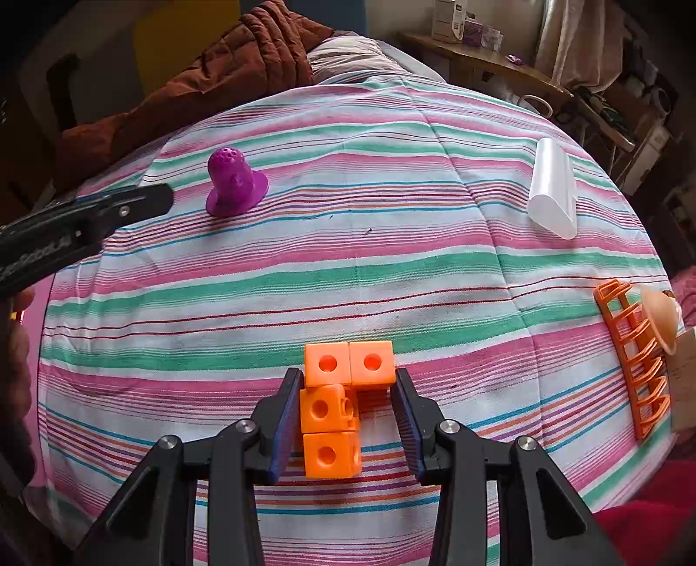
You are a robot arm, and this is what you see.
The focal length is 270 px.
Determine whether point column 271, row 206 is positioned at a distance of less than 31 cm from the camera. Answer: Yep.
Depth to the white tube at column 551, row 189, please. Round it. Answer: 16 cm, roughly.
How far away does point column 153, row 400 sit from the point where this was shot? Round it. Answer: The depth is 12 cm.
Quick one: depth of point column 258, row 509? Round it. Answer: Around 10 cm.
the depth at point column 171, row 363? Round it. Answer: 13 cm from the camera.
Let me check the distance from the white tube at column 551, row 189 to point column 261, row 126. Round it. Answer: ~30 cm
